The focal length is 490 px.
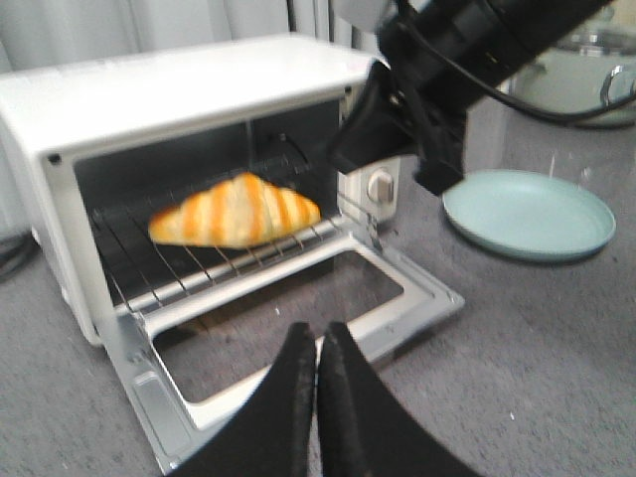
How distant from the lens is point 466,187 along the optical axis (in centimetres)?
67.1

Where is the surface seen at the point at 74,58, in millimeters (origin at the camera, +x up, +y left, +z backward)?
(192, 292, -591)

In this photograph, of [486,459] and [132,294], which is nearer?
[486,459]

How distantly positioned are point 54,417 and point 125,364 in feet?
0.23

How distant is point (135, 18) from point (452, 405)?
0.59 meters

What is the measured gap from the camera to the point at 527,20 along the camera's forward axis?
24.0 centimetres

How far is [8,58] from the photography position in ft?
1.89

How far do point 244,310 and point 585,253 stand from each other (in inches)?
14.77

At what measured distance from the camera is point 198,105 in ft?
1.31

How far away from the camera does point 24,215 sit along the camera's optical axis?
61.8cm

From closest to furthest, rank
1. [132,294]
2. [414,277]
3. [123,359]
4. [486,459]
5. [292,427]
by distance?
1. [292,427]
2. [486,459]
3. [123,359]
4. [132,294]
5. [414,277]

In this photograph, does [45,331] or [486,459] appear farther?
[45,331]

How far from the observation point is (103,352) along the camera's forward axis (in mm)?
442

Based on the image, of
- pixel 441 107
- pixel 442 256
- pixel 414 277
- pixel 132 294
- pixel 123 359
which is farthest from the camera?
pixel 442 256

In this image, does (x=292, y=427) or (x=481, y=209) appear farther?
(x=481, y=209)

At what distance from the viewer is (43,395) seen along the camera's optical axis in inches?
15.82

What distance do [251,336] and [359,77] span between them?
0.867 feet

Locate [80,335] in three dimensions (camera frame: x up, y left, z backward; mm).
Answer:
(-108, 221, -460)

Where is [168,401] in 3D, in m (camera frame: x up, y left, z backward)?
(-0.131, 0.108, -0.354)

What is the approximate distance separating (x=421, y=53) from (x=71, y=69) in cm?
37.7

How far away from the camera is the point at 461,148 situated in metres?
0.26

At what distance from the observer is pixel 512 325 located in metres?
0.47

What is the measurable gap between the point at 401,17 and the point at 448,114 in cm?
5.9
